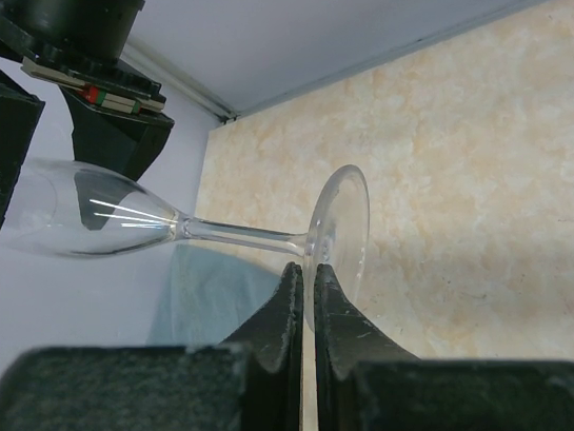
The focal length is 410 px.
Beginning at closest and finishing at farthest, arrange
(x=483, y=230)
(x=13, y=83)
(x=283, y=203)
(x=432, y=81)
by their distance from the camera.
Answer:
1. (x=13, y=83)
2. (x=483, y=230)
3. (x=432, y=81)
4. (x=283, y=203)

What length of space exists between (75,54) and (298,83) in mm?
614

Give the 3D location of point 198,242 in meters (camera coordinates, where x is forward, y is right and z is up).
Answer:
(0.735, -0.155, -0.049)

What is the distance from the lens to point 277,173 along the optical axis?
26.97 inches

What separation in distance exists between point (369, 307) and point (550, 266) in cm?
20.4

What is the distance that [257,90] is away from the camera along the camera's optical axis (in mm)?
818

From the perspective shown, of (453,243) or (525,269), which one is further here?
(453,243)

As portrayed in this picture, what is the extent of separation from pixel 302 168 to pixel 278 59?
0.22m

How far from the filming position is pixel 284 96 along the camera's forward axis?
2.622 feet

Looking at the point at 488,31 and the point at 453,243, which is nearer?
the point at 453,243

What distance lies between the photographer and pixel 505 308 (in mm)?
402

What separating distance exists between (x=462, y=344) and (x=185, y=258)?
45.2 cm

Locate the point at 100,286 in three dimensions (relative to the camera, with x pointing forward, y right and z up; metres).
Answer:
(0.659, -0.293, -0.111)

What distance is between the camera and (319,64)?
0.72m

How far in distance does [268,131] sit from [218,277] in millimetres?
273

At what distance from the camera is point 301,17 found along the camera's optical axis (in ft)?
2.06

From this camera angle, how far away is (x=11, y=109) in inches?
7.62

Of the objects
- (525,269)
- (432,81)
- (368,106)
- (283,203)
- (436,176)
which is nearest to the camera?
(525,269)

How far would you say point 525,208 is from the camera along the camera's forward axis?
0.42 m

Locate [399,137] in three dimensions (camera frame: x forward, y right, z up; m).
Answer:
(0.554, 0.154, 0.106)

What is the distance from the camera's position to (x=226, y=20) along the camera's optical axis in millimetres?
658

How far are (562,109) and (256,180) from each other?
457 mm

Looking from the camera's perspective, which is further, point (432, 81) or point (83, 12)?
point (432, 81)
